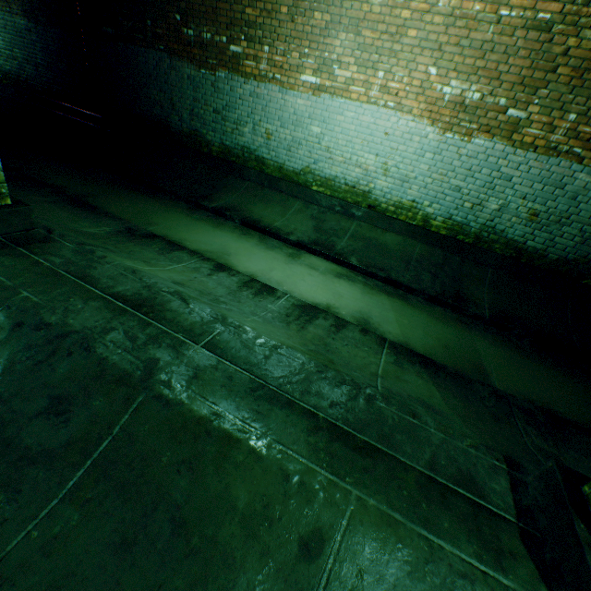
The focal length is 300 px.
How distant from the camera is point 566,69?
395 cm

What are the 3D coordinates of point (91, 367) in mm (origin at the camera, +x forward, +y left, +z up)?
(1783, 1229, -437)

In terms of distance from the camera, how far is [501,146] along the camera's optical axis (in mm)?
4617

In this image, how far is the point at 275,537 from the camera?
1.37 meters

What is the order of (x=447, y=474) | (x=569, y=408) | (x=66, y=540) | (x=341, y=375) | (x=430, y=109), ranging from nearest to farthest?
(x=66, y=540)
(x=447, y=474)
(x=341, y=375)
(x=569, y=408)
(x=430, y=109)

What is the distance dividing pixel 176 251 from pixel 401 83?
4.44 meters

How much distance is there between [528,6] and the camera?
373cm

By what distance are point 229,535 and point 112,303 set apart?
68.3 inches

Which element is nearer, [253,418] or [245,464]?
[245,464]

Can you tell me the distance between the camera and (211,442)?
1.57 meters

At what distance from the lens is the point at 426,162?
202 inches

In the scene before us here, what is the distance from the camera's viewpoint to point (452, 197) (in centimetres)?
518

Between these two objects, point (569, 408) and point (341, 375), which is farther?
point (569, 408)

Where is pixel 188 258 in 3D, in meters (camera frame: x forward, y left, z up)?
(3.75, 1.35, 0.48)

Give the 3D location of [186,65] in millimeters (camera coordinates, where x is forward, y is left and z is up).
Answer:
(6164, 2283, 4806)

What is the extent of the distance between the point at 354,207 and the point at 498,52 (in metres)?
2.91

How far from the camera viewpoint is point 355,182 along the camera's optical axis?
5.73m

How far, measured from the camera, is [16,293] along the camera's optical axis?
6.86ft

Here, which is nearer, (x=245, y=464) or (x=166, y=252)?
(x=245, y=464)

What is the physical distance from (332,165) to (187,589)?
602 centimetres

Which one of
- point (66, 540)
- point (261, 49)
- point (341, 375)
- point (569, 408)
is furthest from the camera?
point (261, 49)

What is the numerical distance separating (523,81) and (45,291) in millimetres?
6220

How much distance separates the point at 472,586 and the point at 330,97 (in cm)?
629
